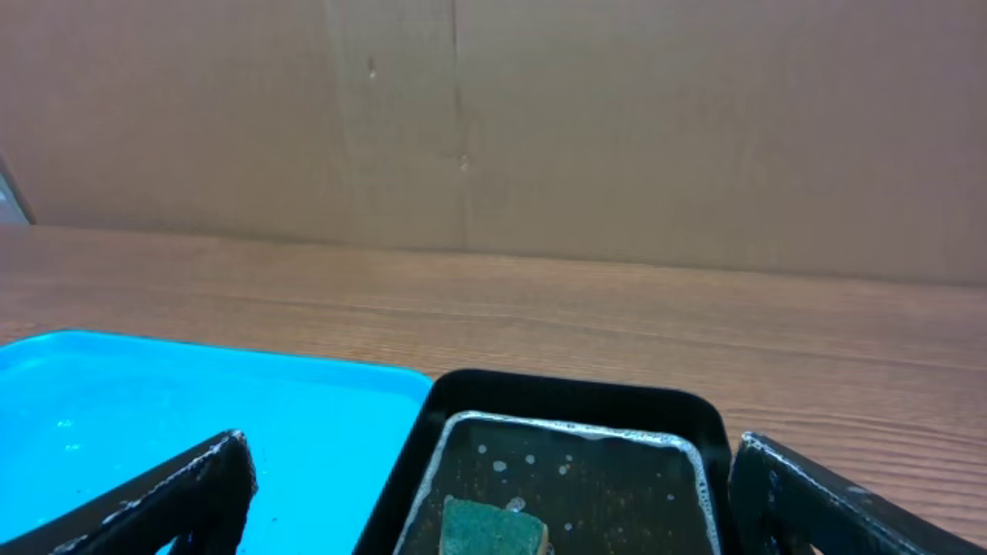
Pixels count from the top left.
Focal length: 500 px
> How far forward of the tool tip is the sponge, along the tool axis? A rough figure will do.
Approximately 4 inches
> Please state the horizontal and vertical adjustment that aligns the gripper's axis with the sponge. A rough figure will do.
0 inches to the left, then 6 inches down
